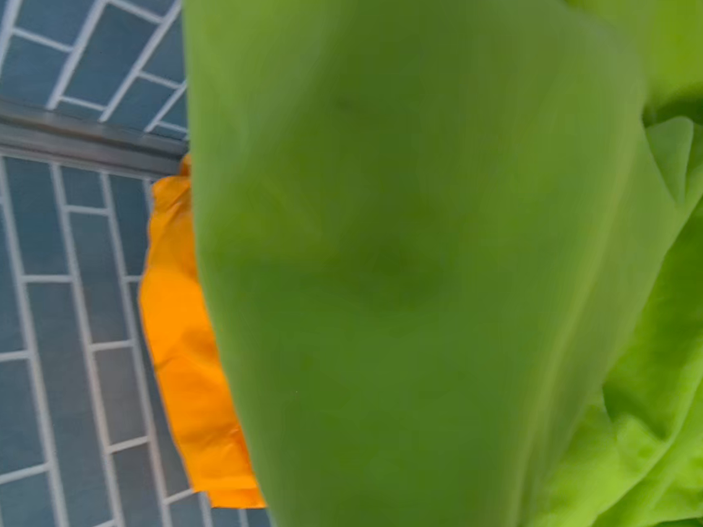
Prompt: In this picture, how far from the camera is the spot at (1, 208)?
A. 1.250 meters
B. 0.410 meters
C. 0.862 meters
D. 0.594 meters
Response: B

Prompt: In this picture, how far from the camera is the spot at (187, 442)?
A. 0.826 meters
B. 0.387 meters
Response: B

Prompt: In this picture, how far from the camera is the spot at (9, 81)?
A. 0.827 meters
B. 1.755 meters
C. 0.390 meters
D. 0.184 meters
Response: C

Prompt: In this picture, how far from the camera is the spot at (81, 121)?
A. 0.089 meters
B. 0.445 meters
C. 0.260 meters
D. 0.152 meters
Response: B

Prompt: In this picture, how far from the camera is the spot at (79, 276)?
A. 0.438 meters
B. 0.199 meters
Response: A

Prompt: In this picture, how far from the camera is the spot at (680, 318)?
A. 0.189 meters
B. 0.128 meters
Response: B

